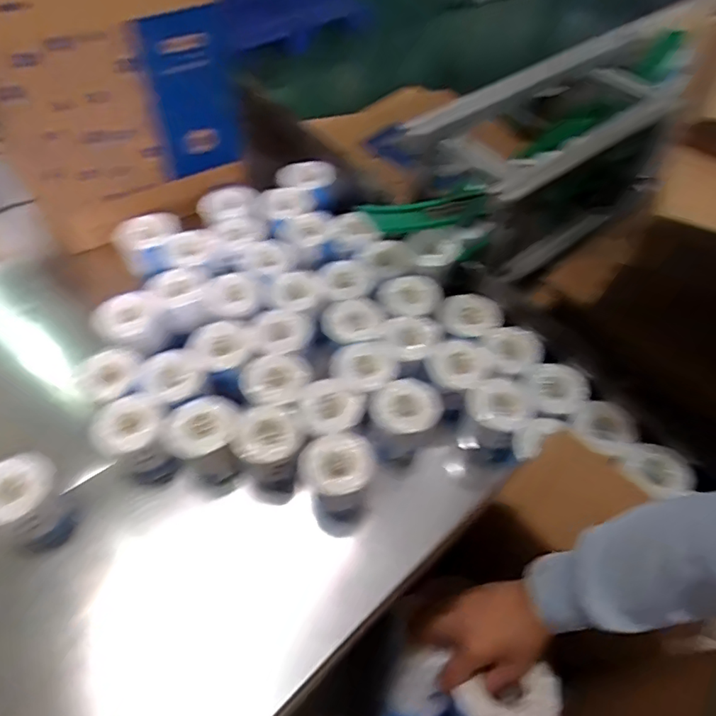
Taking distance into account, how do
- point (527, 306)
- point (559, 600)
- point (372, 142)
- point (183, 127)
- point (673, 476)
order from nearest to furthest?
point (559, 600), point (673, 476), point (527, 306), point (183, 127), point (372, 142)

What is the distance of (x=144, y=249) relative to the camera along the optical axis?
3.421ft

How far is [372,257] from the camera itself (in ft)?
3.48

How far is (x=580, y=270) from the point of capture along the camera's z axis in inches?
33.22

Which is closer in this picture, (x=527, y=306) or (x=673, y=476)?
(x=673, y=476)

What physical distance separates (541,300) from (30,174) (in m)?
0.98

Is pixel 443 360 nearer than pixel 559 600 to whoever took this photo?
No

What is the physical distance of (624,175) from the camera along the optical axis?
122.8cm

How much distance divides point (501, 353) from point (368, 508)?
34.3 centimetres

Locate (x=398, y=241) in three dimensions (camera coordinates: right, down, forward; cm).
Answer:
(7.8, -22.6, 104.3)

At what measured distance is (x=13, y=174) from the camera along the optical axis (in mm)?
1075

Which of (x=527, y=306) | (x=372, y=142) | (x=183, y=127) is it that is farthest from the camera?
(x=372, y=142)

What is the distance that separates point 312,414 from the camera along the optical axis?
2.754ft

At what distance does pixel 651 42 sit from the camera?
1441 mm

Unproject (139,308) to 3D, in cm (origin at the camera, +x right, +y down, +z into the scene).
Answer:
(-38.9, -8.9, 95.9)

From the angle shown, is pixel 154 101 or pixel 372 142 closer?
pixel 154 101

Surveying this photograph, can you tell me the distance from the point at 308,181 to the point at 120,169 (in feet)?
1.26

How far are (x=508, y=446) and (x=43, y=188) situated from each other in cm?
99.8

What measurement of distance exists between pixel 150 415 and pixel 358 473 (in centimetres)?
32.8

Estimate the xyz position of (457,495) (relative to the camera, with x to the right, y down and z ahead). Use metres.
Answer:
(0.171, 0.237, 0.925)

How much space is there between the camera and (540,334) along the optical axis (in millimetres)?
941

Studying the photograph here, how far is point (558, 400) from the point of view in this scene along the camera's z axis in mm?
876

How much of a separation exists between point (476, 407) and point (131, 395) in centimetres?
54.1
